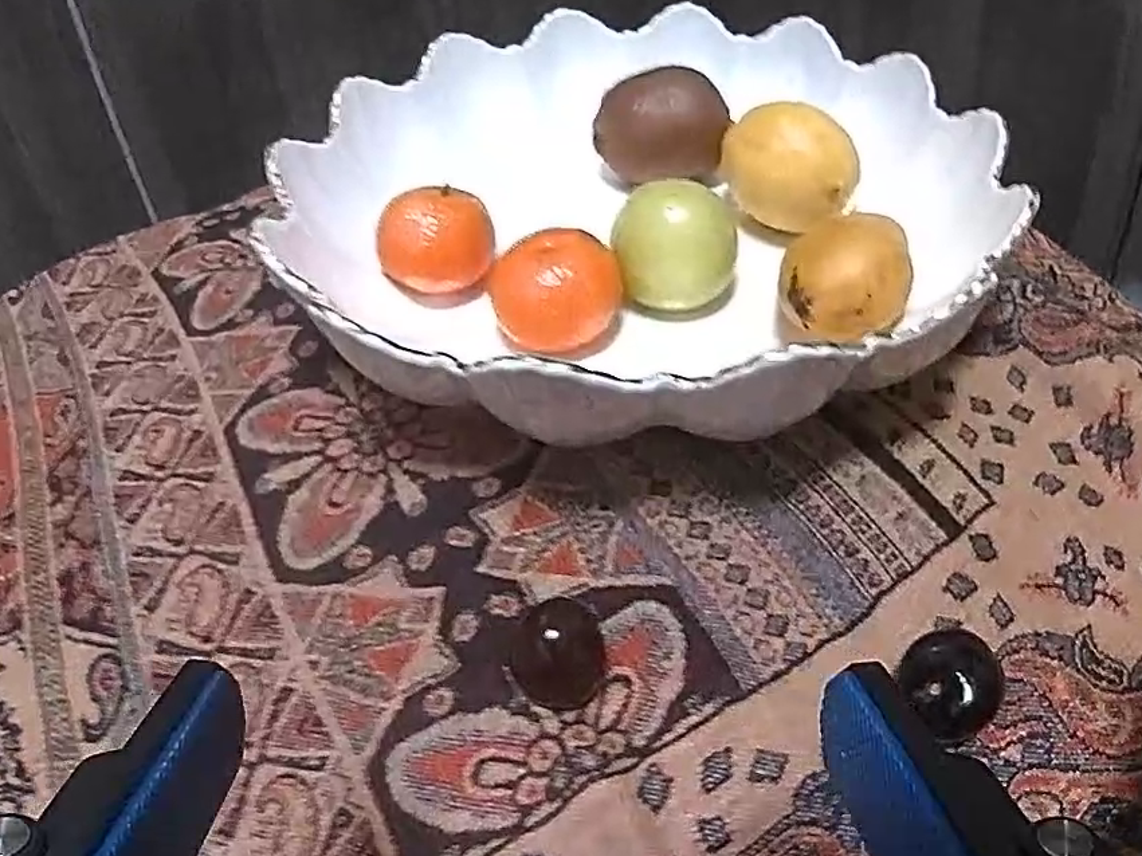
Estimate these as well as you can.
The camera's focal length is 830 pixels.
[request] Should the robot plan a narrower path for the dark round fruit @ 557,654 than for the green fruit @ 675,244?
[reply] yes
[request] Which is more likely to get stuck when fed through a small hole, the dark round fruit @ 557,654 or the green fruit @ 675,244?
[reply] the green fruit
